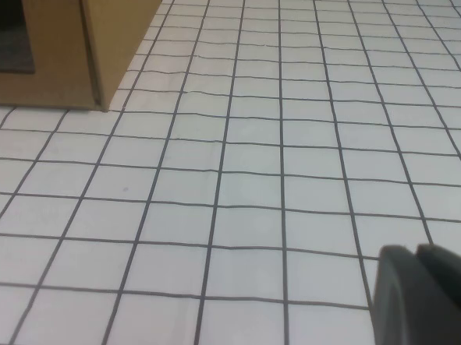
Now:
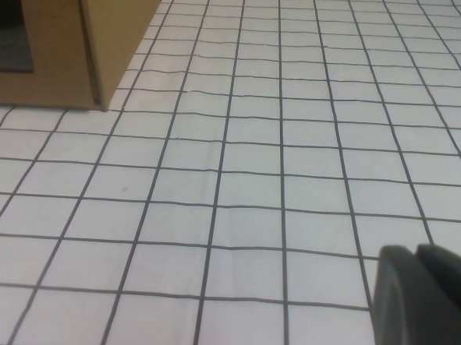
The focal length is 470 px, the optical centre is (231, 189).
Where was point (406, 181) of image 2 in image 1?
[405, 181]
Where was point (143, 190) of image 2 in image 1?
[143, 190]
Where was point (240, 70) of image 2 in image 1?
[240, 71]
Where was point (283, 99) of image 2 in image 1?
[283, 99]
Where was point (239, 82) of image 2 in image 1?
[240, 83]
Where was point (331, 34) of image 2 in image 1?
[330, 35]
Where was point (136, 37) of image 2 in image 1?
[136, 38]
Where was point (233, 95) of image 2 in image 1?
[233, 95]
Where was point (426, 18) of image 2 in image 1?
[425, 19]
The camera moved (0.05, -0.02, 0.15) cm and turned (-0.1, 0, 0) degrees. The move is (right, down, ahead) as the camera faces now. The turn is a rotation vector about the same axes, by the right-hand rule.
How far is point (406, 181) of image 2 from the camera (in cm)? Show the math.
Match in image 1: (405, 181)
Lens distortion: small
Without the rotation = (405, 181) rotated by (0.1, 0, 0) degrees = (405, 180)
Shift in x = 405 − 406 = -1 px, too small to triangulate
Depth by eye ≈ 37.0 cm
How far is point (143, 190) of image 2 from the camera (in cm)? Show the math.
Match in image 1: (143, 190)
Lens distortion: small
Without the rotation = (143, 190) rotated by (0.1, 0, 0) degrees = (143, 189)
Shift in y = 189 − 190 = -1 px, too small to triangulate
Depth by eye ≈ 35.8 cm
